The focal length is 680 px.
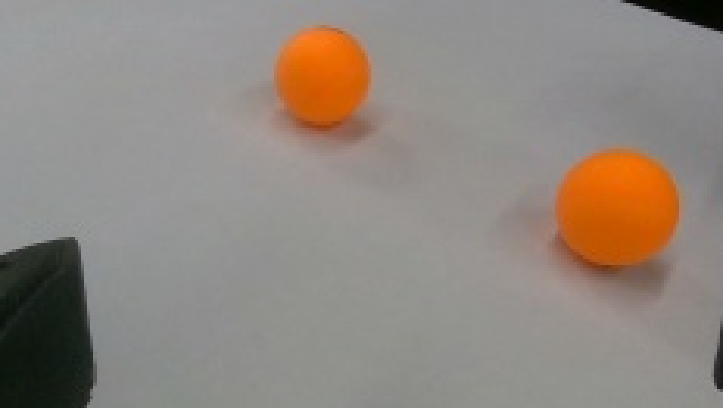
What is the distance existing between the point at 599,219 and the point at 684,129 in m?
0.154

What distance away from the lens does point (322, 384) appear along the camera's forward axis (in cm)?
18.5

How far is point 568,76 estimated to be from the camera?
37.7 centimetres

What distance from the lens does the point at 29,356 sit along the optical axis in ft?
0.233

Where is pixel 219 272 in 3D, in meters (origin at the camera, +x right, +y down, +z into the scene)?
(-0.045, 0.022, 0.213)

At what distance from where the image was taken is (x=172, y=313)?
197mm

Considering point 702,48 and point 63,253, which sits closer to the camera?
point 63,253

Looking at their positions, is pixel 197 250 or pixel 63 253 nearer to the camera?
pixel 63 253

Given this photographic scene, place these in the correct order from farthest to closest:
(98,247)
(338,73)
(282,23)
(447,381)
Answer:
(282,23), (338,73), (98,247), (447,381)

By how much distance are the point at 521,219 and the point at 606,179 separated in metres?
0.044

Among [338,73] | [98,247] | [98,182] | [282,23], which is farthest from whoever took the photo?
[282,23]

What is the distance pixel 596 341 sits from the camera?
21.4cm

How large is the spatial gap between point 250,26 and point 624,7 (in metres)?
0.274

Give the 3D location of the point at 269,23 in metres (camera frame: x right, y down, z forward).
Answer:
(-0.051, -0.099, 0.373)

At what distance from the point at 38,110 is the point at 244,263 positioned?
0.122 metres

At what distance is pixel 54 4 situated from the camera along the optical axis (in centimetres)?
35.0

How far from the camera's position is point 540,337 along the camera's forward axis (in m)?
0.211

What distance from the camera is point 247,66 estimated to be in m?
0.330

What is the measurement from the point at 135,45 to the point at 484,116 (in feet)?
0.568

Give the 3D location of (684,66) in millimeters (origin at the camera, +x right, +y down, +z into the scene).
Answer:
(191, -81, 411)

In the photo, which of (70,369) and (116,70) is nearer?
(70,369)

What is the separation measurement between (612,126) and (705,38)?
173 millimetres

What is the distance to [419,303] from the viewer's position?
0.708 feet
